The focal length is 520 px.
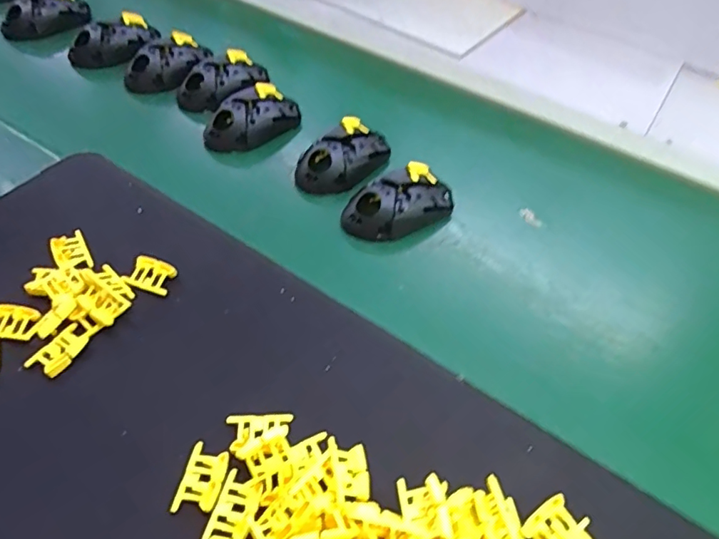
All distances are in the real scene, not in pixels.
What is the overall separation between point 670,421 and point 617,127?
39.1cm

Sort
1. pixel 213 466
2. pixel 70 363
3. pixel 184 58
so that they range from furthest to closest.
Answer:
pixel 184 58
pixel 70 363
pixel 213 466

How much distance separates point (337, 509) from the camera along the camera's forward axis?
0.32 m

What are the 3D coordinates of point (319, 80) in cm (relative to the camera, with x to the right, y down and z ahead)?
(-6.1, -29.3, 80.6)

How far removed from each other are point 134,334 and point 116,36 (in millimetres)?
467

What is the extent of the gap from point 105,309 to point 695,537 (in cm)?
46.0

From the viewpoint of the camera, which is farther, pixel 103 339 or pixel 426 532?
pixel 103 339

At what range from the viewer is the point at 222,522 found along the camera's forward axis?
327 mm

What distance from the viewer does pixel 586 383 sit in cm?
73.4

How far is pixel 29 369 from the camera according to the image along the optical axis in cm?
39.1

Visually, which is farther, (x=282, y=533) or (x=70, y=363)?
(x=70, y=363)

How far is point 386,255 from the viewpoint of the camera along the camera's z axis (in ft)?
1.75

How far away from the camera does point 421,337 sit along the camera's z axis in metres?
0.61

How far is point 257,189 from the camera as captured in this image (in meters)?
0.61

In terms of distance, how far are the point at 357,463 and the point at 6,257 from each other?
0.35 meters

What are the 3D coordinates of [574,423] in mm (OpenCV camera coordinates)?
(296, 212, 716)

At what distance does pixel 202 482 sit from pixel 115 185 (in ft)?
1.01

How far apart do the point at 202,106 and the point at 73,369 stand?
366mm

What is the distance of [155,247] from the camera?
1.580ft

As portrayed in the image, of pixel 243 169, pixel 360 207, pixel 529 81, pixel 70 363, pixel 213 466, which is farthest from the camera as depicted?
pixel 529 81

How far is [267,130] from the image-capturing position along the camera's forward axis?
59.8 cm

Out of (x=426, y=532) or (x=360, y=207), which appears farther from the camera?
(x=360, y=207)

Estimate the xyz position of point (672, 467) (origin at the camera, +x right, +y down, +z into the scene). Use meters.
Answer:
(0.392, 0.248, 0.653)
